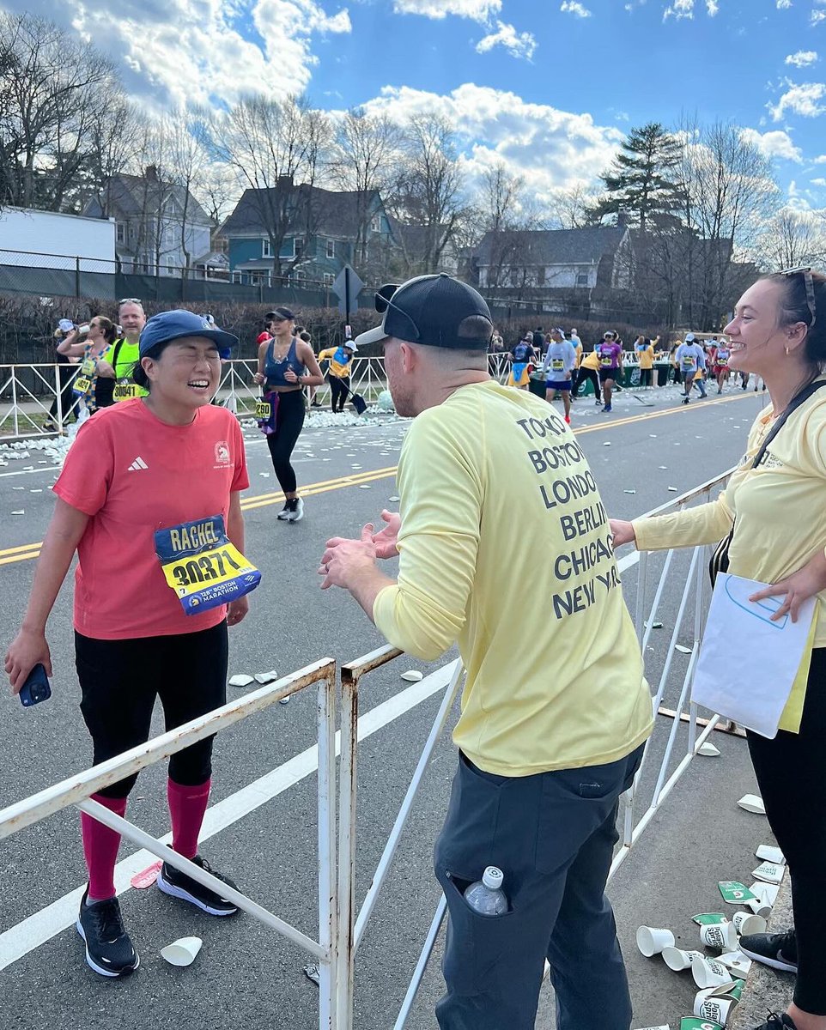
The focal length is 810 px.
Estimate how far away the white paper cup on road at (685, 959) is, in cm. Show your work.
Edges: (663, 949), (702, 957)
True size ≈ 12.0 cm
Size in pixels = √((702 − 663)² + (957 − 949)²) = 40 px
Distance = focal length × true size / size in pixels = 810 × 12.0 / 40 = 243.0 cm
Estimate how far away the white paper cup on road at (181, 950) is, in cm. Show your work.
Edges: (164, 960), (201, 939)
True size ≈ 13.0 cm
Size in pixels = √((201 − 164)² + (960 − 939)²) = 43 px
Distance = focal length × true size / size in pixels = 810 × 13.0 / 43 = 244.9 cm
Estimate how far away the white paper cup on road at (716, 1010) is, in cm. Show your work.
Edges: (694, 998), (730, 1013)
True size ≈ 10.9 cm
Size in pixels = √((730 − 694)² + (1013 − 998)²) = 39 px
Distance = focal length × true size / size in pixels = 810 × 10.9 / 39 = 226.4 cm
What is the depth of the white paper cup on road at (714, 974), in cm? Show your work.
Edges: (692, 976), (731, 976)
True size ≈ 11.7 cm
Size in pixels = 731 − 692 = 39 px
Distance = focal length × true size / size in pixels = 810 × 11.7 / 39 = 243.0 cm
